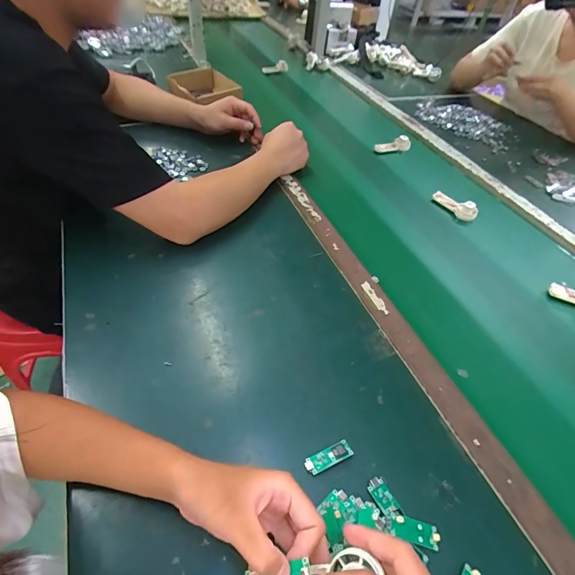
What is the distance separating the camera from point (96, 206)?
52.7 cm

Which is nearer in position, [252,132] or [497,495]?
[497,495]

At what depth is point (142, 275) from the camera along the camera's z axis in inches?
20.94

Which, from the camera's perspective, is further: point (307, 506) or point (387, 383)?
point (387, 383)

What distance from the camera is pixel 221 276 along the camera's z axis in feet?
1.740

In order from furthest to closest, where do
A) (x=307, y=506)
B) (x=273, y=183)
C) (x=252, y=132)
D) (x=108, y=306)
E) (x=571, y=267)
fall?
1. (x=252, y=132)
2. (x=273, y=183)
3. (x=571, y=267)
4. (x=108, y=306)
5. (x=307, y=506)

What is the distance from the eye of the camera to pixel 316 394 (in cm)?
41.8

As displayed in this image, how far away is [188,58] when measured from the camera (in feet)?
3.483

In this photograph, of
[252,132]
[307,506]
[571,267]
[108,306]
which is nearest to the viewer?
[307,506]

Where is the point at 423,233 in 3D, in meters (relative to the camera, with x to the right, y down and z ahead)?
(0.281, -0.113, 0.717)

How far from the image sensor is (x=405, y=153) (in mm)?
841

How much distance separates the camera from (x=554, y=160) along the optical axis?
0.860 m

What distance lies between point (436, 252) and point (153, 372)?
574 millimetres

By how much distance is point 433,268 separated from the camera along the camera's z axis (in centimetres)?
71.9

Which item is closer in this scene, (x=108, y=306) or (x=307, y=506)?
(x=307, y=506)

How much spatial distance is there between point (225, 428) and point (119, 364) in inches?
6.28

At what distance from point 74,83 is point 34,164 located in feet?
0.404

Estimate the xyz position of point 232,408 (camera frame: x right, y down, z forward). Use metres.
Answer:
(-0.063, 0.140, 0.399)

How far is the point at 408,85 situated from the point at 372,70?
13.6 centimetres

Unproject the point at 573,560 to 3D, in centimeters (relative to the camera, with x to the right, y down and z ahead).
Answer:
(26.7, 25.5, 32.3)

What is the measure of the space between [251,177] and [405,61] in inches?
36.03

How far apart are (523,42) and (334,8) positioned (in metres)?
0.586

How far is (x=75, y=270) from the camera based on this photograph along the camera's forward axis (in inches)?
20.19
